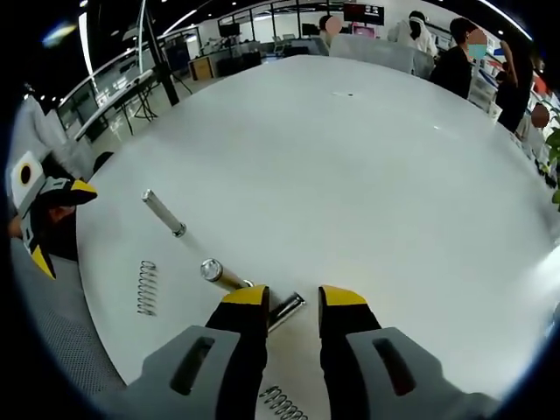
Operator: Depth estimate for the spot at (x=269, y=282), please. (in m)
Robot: Estimated at 0.128 metres.
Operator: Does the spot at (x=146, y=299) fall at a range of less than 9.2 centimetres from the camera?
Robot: no
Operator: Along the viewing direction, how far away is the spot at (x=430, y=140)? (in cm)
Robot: The depth is 22.5 centimetres.
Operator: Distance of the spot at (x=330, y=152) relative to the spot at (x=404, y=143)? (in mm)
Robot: Around 123 millimetres.
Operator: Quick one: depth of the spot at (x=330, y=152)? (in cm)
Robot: About 21.1 centimetres.
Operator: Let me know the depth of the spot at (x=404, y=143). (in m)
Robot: I'd say 0.220 metres.
